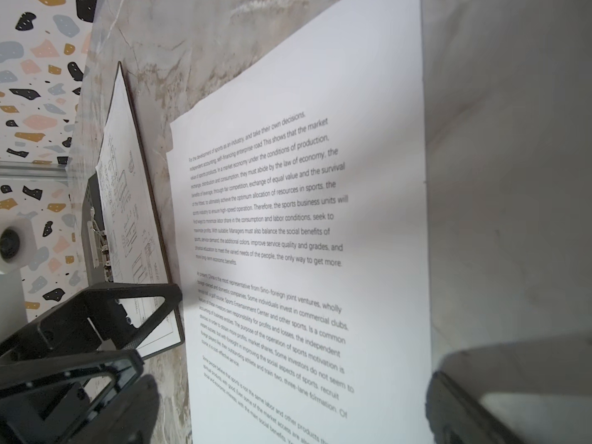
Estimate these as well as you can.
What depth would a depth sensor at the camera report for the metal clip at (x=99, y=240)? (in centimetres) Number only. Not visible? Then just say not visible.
42.8

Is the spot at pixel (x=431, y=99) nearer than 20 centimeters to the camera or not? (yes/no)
yes

